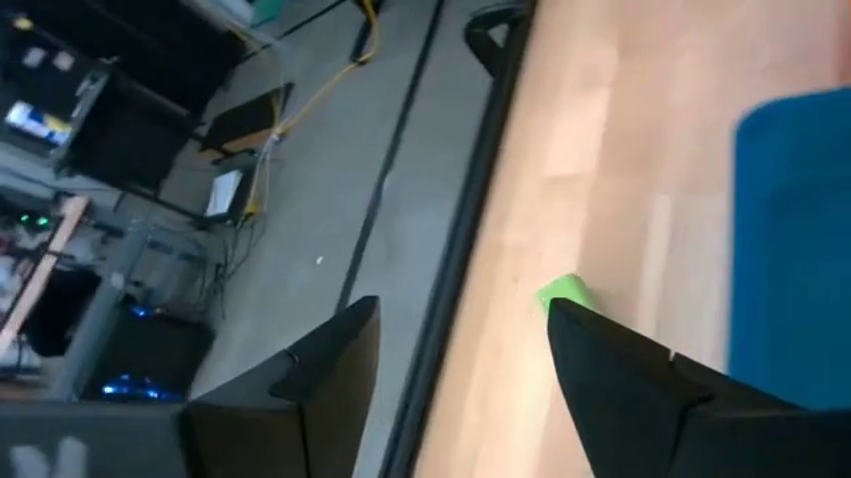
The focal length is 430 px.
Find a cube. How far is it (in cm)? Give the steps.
Position in the image: (565, 288)
Opposite edges: (537, 294), (589, 291)
Size in the image = √((589 − 537)² + (294 − 291)²) = 52 px
Physical size ≈ 3.4 cm
Depth = focal length × physical size / size in the image = 430 × 3.4 / 52 = 28.1 cm
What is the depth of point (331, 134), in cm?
260.4
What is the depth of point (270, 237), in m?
2.604
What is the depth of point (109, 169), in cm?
291.9
